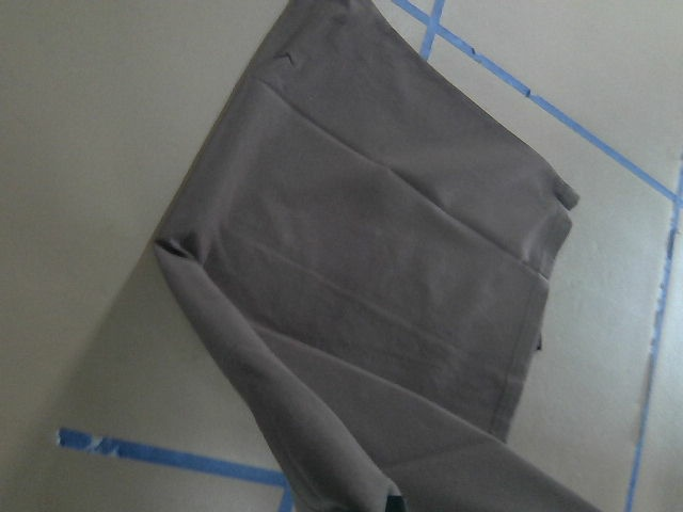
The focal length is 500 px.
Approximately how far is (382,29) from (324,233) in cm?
18.2

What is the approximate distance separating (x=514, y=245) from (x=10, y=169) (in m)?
0.405

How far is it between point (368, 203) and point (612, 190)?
0.313 meters

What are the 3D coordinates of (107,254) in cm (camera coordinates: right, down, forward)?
(-14.8, -0.3, 31.3)

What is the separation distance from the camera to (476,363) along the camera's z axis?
0.444m

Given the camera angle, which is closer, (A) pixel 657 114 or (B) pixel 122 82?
(B) pixel 122 82

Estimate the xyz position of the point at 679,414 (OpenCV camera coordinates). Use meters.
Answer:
(0.397, 0.183, 0.581)

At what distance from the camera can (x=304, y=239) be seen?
374mm

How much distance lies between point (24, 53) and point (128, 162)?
85mm

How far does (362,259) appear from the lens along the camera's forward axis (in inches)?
15.58

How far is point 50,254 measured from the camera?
0.299 metres

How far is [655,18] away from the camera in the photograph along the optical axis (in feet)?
1.992

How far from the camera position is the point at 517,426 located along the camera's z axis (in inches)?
18.21

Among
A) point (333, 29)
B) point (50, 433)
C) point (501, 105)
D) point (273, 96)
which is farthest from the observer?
point (501, 105)

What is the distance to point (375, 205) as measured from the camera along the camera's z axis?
0.404 m

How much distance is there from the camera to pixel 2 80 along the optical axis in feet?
0.959

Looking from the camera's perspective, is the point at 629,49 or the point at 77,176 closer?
the point at 77,176

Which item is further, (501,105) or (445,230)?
(501,105)

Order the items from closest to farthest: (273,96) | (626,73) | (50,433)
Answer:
(50,433), (273,96), (626,73)

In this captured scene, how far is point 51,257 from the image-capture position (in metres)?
0.299

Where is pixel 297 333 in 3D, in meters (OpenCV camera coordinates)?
(-0.033, 0.055, 0.367)

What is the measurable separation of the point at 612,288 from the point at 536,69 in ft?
0.806

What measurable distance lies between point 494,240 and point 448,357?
11.8 centimetres
